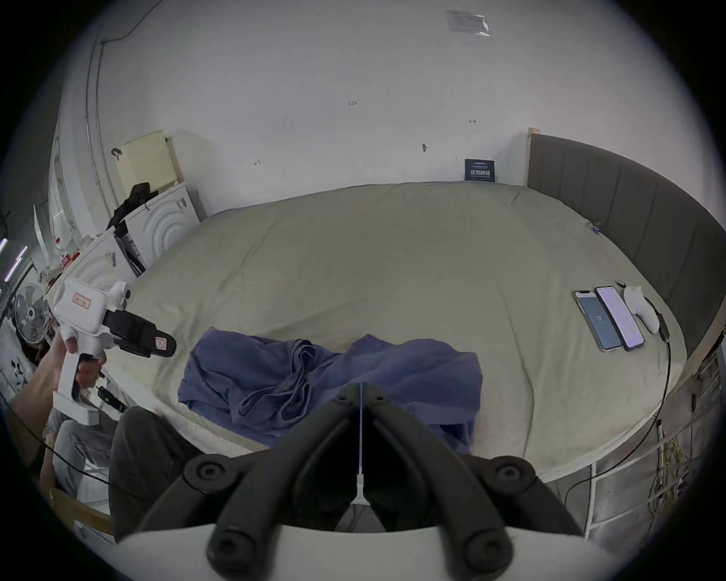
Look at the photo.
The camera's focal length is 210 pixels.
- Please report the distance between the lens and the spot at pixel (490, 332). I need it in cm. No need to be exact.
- 28 centimetres
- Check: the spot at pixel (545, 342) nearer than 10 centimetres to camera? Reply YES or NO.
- NO
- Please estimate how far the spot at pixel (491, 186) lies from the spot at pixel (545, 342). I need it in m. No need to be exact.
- 0.91 metres
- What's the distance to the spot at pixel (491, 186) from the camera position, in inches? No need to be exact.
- 33 inches
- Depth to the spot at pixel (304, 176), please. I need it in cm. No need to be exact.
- 111 centimetres
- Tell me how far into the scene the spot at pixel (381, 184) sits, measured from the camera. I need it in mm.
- 1024 millimetres
